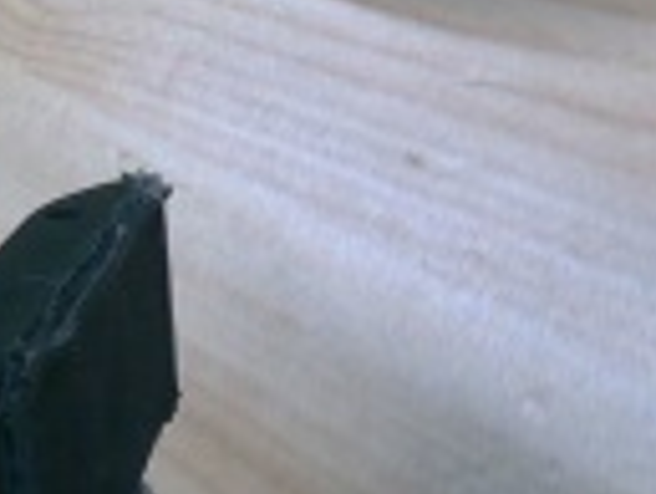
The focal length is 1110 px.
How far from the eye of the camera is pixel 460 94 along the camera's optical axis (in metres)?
0.16

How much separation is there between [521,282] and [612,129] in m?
0.03

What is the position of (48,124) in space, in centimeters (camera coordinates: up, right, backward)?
(1.7, -3.9, -15.9)

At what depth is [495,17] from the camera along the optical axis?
16.3 cm

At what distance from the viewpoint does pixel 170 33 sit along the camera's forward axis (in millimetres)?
165

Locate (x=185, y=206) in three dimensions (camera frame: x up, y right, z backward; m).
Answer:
(0.006, -0.019, -0.152)

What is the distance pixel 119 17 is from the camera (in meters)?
0.17

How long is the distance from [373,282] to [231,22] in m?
0.05

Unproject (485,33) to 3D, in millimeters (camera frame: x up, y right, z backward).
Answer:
(32, 24, -162)

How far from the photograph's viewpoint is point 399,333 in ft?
0.47

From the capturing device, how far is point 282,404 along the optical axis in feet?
0.46

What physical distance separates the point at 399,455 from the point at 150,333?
0.161 feet

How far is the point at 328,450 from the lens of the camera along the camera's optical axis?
0.14 meters

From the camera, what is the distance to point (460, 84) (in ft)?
0.52

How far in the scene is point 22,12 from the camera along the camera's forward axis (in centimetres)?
16.8

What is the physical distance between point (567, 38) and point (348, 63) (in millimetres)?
33

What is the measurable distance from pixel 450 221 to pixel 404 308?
0.01 metres
